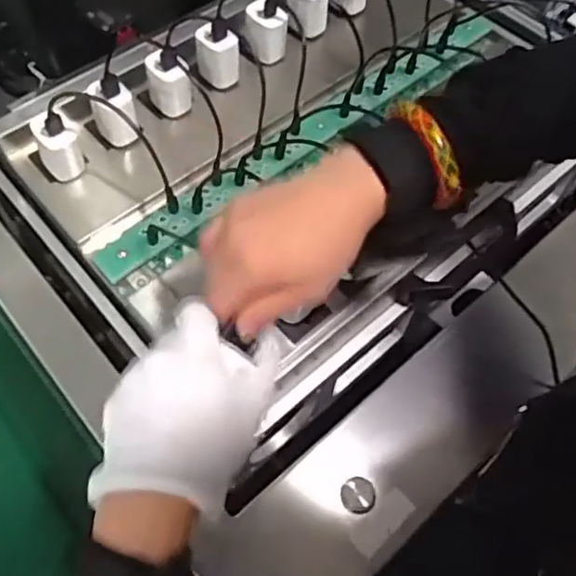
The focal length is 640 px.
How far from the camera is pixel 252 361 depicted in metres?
0.38

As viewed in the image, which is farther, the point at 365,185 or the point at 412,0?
the point at 412,0

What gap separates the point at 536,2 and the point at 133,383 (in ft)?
2.81

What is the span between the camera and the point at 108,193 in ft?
1.90

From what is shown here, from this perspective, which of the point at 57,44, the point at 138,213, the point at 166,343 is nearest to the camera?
the point at 166,343

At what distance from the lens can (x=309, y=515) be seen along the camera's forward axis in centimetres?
65.0

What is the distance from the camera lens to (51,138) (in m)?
0.51

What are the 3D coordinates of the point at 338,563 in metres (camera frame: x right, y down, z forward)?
(0.046, 0.258, 0.631)

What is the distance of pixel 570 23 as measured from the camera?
0.92 meters

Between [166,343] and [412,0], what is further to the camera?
[412,0]

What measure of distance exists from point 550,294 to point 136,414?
41.0 cm

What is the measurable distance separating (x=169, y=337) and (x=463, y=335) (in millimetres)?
279

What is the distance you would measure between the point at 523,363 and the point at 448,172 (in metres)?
0.23

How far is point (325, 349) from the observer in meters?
0.50

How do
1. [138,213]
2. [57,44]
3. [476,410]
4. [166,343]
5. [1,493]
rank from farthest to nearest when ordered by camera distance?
[1,493] > [57,44] > [138,213] > [476,410] > [166,343]

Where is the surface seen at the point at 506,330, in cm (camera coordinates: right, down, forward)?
(17.9, 3.4, 54.3)

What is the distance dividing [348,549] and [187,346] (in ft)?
1.25

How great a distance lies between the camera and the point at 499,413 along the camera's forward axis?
0.52 m

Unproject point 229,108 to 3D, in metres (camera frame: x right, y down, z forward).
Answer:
(-0.059, -0.182, 0.636)

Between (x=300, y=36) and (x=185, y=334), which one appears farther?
(x=300, y=36)

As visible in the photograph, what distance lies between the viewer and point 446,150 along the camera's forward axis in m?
0.37

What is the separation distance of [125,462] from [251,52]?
472mm

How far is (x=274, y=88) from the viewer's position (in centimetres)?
72.5
